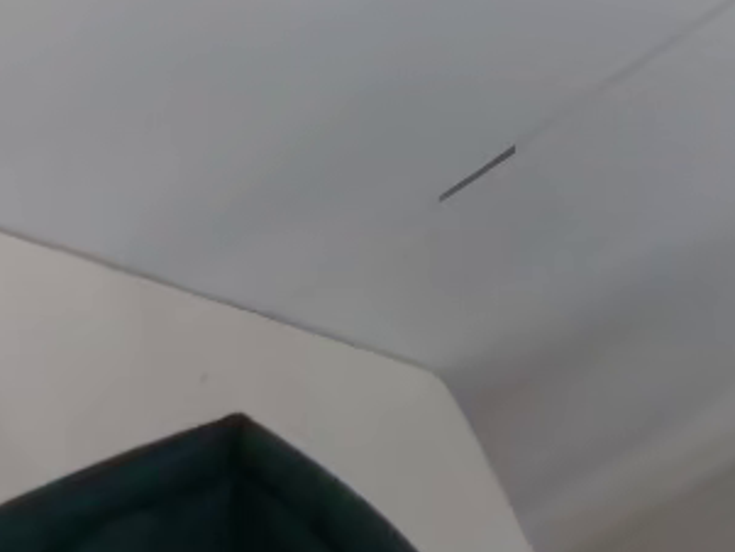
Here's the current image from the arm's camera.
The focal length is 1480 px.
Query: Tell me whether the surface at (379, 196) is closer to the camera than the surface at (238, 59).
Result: no
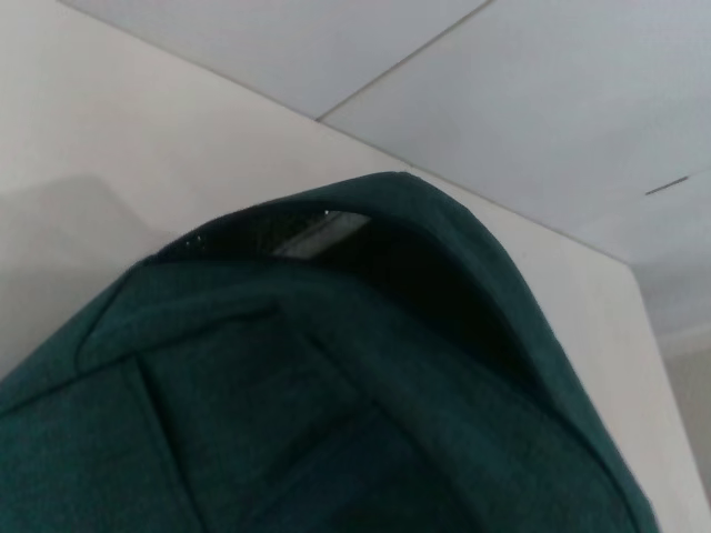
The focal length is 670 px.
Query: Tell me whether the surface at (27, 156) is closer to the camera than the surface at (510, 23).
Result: yes
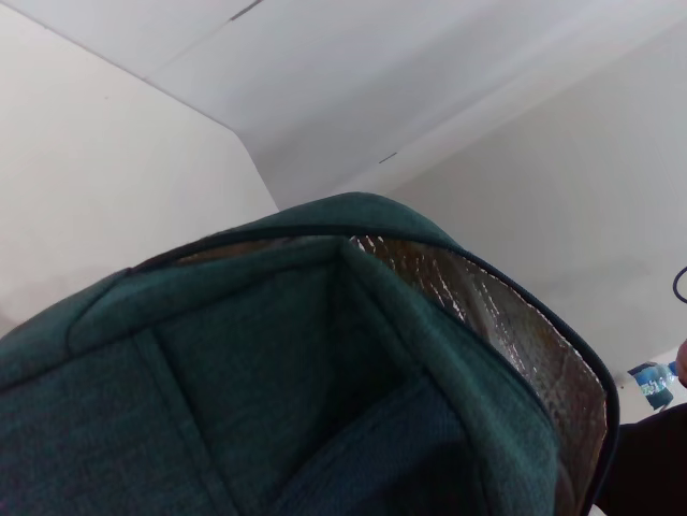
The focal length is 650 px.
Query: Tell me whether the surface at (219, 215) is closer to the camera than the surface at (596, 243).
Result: yes
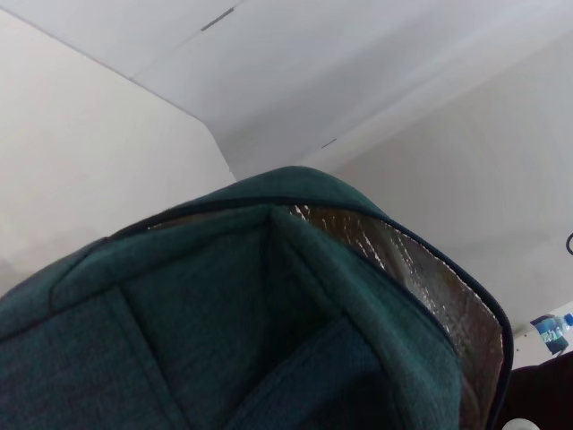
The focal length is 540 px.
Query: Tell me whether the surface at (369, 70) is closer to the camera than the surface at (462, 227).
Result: yes
